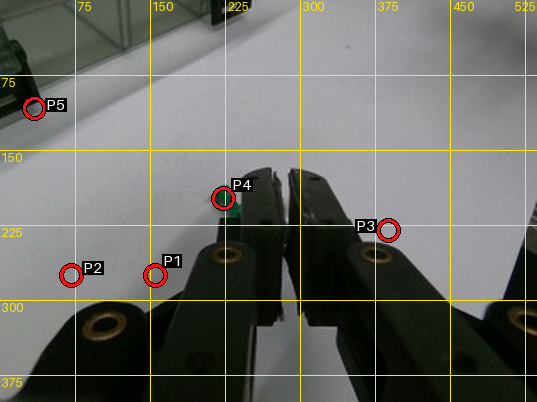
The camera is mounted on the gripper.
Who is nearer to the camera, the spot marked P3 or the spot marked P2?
spot marked P2
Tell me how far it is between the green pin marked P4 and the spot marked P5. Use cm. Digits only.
7.9
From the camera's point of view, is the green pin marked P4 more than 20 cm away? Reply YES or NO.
NO
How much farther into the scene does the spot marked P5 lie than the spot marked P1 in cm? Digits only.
2.2
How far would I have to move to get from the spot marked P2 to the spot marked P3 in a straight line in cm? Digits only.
11.1
